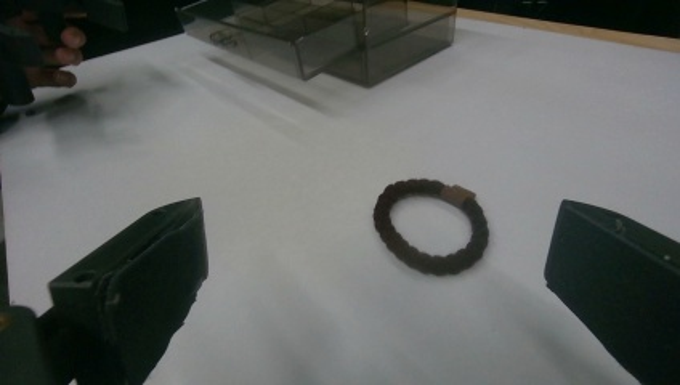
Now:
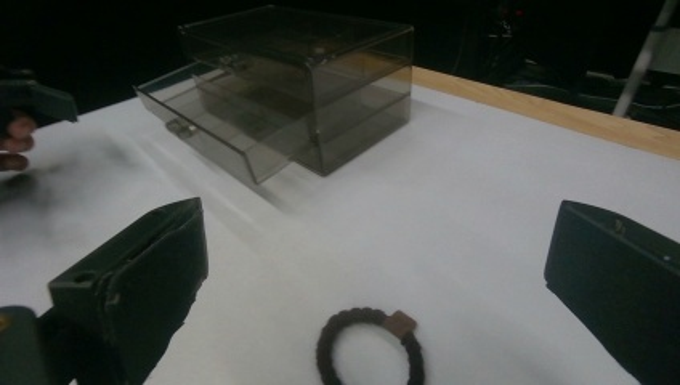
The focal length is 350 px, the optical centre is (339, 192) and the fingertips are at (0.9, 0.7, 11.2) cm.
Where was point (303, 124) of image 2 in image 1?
[351, 26]
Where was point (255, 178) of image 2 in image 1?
[303, 72]
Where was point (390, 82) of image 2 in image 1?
out of view
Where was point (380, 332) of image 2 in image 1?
[438, 203]
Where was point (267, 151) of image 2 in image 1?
[315, 46]
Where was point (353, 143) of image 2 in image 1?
[398, 57]
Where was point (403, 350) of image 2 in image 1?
[463, 217]
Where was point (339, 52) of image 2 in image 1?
out of view
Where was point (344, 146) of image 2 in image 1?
[387, 62]
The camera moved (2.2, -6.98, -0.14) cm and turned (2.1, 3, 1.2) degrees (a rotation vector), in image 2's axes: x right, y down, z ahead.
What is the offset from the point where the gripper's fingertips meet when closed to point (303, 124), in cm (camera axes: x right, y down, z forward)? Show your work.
Same point in image 1: (351, 26)
Lens distortion: small
Corrected for the turn = (351, 26) rotated by (-2.1, -3, -1.2) degrees = (329, 41)
Disparity in y = 41 - 124 = -83 px
Pixels from centre = 41 - 192 = -151 px
Depth = (focal length * move down - pixels from centre * move ahead) / disparity = (350 * (-6.98) - (-151) * (-0.14)) / (-83) = (-2443 - 21.14) / (-83) = -2464.14 / (-83) = 29.7 cm
Right of the camera = (x - centre x) * depth / focal length = (303 - 339) * 29.7 / 350 = -3.1 cm
Down from the camera = (y - centre y) * depth / focal length = (124 - 192) * 29.7 / 350 = -5.8 cm
From the fingertips = (right, down, depth) - fingertips = (-3.1, -5.8, 29.7) - (0.9, 0.7, 11.2) = (-4.0, -6.5, 18.5) cm
Between the fingers? no
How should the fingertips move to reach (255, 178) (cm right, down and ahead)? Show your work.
Same point in image 1: (303, 72)
Lens distortion: small
Corrected for the turn = (303, 72) rotated by (-2.1, -3, -1.2) degrees = (283, 86)
Disparity in y = 86 - 178 = -92 px
Pixels from centre = 86 - 192 = -106 px
Depth = (focal length * move down - pixels from centre * move ahead) / disparity = (350 * (-6.98) - (-106) * (-0.14)) / (-92) = (-2443 - 14.84) / (-92) = -2457.84 / (-92) = 26.7 cm
Right of the camera = (x - centre x) * depth / focal length = (255 - 339) * 26.7 / 350 = -6.4 cm
Down from the camera = (y - centre y) * depth / focal length = (178 - 192) * 26.7 / 350 = -1.1 cm
From the fingertips = (right, down, depth) - fingertips = (-6.4, -1.1, 26.7) - (0.9, 0.7, 11.2) = (-7.3, -1.8, 15.5) cm
Between the fingers? no
